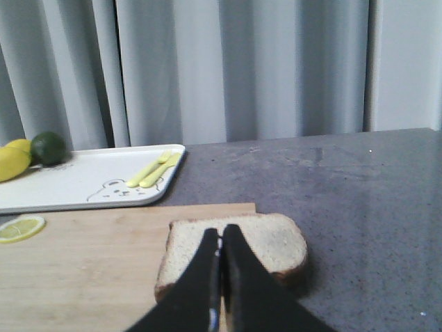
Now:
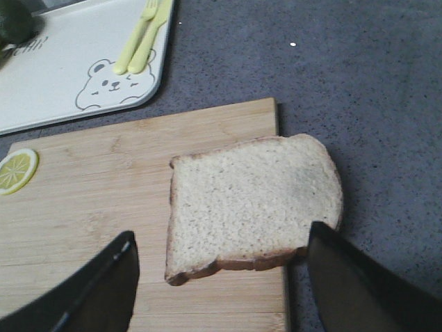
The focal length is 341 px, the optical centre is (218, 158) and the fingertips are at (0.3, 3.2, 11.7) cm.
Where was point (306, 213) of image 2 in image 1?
[279, 254]
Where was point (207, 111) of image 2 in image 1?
[201, 206]
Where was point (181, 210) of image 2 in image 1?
[176, 249]
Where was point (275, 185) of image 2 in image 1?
[255, 238]
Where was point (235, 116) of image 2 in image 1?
[224, 209]
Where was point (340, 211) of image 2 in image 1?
[305, 254]
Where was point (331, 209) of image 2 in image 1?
[298, 253]
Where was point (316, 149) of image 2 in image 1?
[287, 222]
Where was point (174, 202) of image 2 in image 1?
[170, 243]
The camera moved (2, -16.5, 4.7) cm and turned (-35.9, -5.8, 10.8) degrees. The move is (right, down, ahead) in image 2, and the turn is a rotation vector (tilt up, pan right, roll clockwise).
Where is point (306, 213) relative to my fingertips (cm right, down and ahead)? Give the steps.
Same point in image 1: (279, 254)
Lens distortion: small
With the camera's turn undone = (279, 254) rotated by (35.9, 5.8, -10.8) degrees = (316, 15)
Parallax in y = 15 − 213 = -198 px
Pixels from centre = 15 − 158 = -143 px
Depth = (focal length × move down − pixels from centre × move ahead) / parallax = (341 × (-16.5) − (-143) × 4.7) / (-198) = (-5626.5 − (-672.1)) / (-198) = -4954.4 / (-198) = 25.0 cm
Right of the camera = (x − centre x) × depth / focal length = (306 − 218) × 25.0 / 341 = 6.5 cm
Down from the camera = (y − centre y) × depth / focal length = (213 − 158) × 25.0 / 341 = 4.0 cm
Offset = (right, down, depth) − fingertips = (6.5, 4.0, 25.0) − (0.3, 3.2, 11.7) = (6.2, 0.8, 13.3) cm
Between the fingers? no
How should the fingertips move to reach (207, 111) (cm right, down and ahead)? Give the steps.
Same point in image 1: (201, 206)
Lens distortion: small
With the camera's turn undone = (201, 206) rotated by (35.9, 5.8, -10.8) degrees = (225, -22)
Parallax in y = -22 − 111 = -133 px
Pixels from centre = -22 − 158 = -180 px
Depth = (focal length × move down − pixels from centre × move ahead) / parallax = (341 × (-16.5) − (-180) × 4.7) / (-133) = (-5626.5 − (-846)) / (-133) = -4780.5 / (-133) = 35.9 cm
Right of the camera = (x − centre x) × depth / focal length = (207 − 218) × 35.9 / 341 = -1.2 cm
Down from the camera = (y − centre y) × depth / focal length = (111 − 158) × 35.9 / 341 = -4.9 cm
Offset = (right, down, depth) − fingertips = (-1.2, -4.9, 35.9) − (0.3, 3.2, 11.7) = (-1.5, -8.1, 24.2) cm
Between the fingers? no
